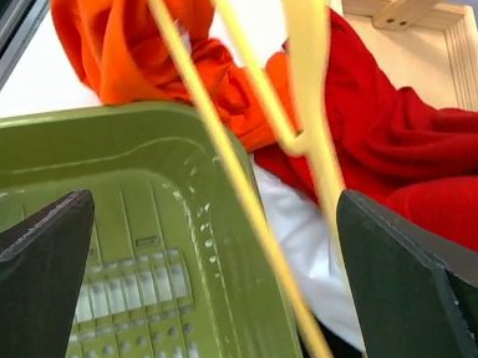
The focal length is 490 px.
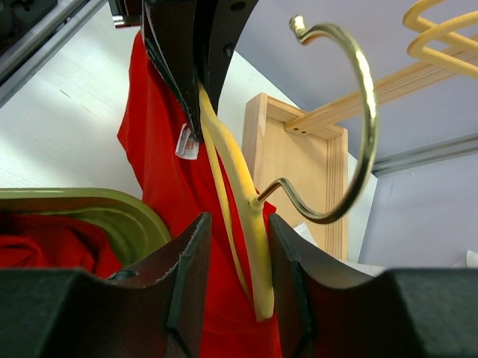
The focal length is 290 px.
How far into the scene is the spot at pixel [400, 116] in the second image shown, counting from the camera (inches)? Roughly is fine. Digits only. 25
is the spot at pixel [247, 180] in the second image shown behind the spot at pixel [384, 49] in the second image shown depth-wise no
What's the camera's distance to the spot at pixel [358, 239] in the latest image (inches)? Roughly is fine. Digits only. 27
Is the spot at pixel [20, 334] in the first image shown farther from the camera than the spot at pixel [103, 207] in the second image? no
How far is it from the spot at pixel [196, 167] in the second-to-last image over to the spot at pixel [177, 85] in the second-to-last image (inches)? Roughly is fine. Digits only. 4
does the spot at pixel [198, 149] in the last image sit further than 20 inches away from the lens no
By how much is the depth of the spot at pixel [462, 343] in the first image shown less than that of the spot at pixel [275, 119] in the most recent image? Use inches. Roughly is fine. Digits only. 21
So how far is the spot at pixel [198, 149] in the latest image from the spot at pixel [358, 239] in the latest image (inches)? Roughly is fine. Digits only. 23
